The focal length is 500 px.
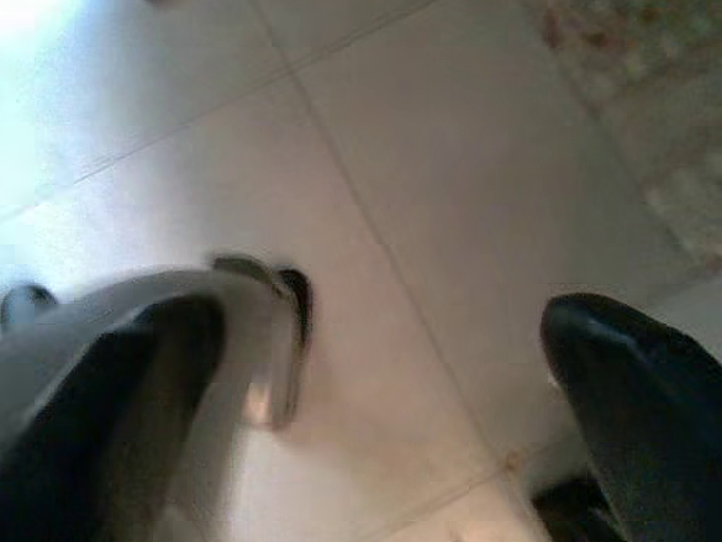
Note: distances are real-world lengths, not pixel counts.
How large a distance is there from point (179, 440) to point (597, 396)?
7.1 centimetres

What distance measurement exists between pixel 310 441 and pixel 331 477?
0.177ft

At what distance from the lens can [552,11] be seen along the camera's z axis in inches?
25.99

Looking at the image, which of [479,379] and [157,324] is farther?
[479,379]

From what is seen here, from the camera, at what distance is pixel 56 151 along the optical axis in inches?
24.29

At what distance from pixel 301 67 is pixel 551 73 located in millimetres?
331

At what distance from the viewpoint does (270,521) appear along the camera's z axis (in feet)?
2.100

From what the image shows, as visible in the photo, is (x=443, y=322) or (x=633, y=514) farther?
(x=443, y=322)

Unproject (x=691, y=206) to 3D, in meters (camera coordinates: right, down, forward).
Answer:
(0.443, -0.086, 0.670)

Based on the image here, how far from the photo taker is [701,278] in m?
0.665

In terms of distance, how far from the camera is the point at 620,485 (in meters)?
0.080

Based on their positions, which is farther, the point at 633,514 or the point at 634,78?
the point at 634,78

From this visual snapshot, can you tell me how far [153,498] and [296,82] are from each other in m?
0.624

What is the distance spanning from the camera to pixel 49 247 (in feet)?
2.026

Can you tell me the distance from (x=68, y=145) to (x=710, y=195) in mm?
844

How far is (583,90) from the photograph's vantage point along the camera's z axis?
2.177ft

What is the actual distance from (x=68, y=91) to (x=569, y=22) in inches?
26.07

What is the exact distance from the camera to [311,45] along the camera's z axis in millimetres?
631

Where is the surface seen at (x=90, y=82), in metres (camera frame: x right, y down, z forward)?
(-0.344, -0.241, 0.617)

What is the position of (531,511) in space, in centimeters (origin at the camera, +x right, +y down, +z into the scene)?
(22.1, 31.3, 65.6)

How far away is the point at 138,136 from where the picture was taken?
0.621 meters
